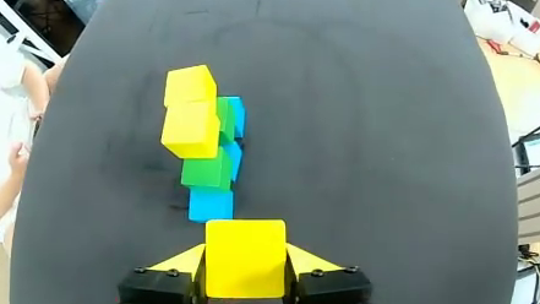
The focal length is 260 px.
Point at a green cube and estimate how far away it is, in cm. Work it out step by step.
Pixel: (225, 113)
Edge pixels: (225, 98), (225, 144)
Apparent span = 144 - 98 = 46 px
Real span ~ 3.6 cm
Distance from the camera = focal length * real span / apparent span = 260 * 3.6 / 46 = 20.3 cm
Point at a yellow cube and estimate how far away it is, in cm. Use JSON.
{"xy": [245, 249], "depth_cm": 9.4}
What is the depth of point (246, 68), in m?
0.281
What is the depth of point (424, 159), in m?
0.210
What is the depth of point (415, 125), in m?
0.223
